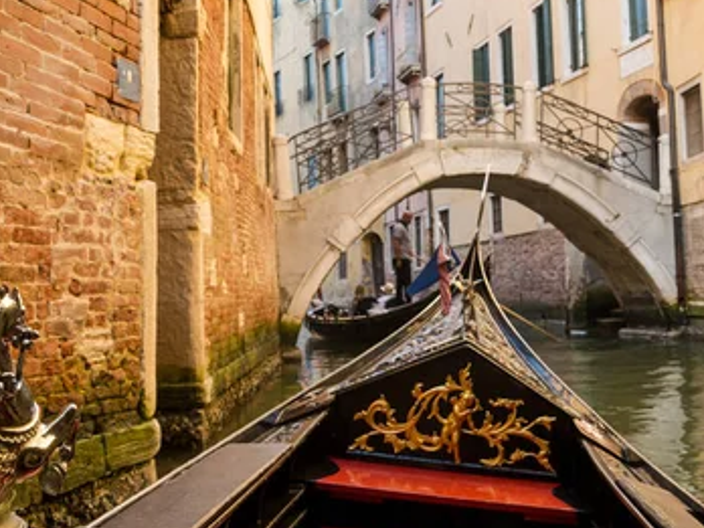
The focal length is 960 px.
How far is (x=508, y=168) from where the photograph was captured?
8.84 metres

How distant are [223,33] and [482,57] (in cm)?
846

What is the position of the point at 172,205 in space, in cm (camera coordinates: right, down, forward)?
(-77, -26, 421)

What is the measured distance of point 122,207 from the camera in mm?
3054

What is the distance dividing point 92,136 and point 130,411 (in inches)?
34.1

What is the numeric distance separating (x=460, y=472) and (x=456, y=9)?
12.7m

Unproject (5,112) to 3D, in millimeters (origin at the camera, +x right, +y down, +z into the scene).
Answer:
(-850, -375, 2420)

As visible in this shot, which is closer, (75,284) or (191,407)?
(75,284)

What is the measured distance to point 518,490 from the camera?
214 centimetres

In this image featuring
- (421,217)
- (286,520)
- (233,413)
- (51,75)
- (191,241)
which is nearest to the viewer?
(286,520)

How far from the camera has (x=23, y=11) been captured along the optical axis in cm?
251

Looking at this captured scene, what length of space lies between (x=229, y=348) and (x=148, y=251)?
2.21m

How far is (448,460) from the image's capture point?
225cm

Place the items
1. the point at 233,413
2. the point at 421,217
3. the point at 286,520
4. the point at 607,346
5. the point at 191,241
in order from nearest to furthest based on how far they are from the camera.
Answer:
the point at 286,520
the point at 191,241
the point at 233,413
the point at 607,346
the point at 421,217

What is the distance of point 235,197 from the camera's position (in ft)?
18.8

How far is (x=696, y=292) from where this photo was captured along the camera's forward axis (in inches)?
340

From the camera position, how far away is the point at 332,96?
20.9 metres

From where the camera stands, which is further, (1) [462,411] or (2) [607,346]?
(2) [607,346]

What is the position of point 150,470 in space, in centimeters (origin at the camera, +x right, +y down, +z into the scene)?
(-65, 67, 322)

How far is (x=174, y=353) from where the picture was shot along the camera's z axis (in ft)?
13.9

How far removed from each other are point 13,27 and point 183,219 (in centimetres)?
180

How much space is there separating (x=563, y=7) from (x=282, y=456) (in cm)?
989

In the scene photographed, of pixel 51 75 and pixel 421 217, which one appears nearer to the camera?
pixel 51 75
